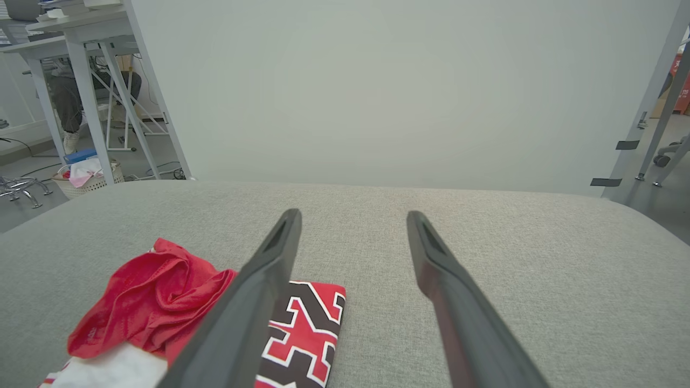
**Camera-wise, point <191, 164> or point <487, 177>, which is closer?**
Point <487, 177>

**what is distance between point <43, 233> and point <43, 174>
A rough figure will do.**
2277 mm

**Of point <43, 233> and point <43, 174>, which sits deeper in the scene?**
Point <43, 174>

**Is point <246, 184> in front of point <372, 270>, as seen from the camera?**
No

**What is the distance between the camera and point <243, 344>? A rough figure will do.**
62 mm

